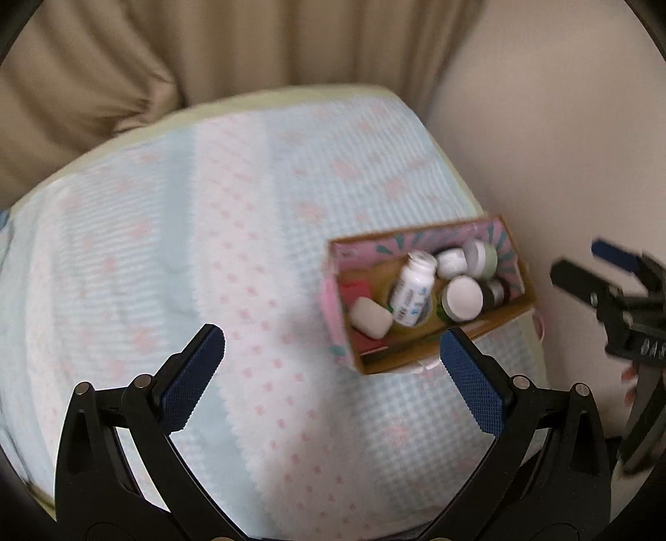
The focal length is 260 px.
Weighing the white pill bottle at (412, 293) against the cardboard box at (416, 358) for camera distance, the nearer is the cardboard box.
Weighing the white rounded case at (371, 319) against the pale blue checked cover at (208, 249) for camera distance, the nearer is the white rounded case.
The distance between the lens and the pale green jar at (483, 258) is 36.3 centimetres.
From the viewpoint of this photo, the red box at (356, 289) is 34.8 centimetres away.
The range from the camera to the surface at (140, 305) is 33.7 centimetres.
